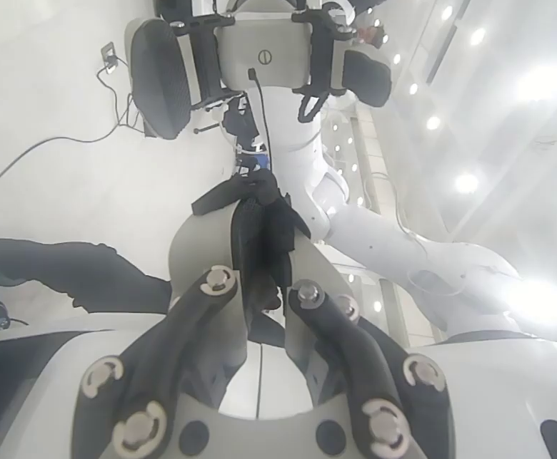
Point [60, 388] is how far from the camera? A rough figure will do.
29 centimetres
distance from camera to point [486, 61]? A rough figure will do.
461 centimetres
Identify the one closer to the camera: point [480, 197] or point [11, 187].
Point [11, 187]
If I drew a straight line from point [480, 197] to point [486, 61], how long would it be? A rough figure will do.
200 centimetres
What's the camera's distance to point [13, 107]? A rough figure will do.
106 centimetres
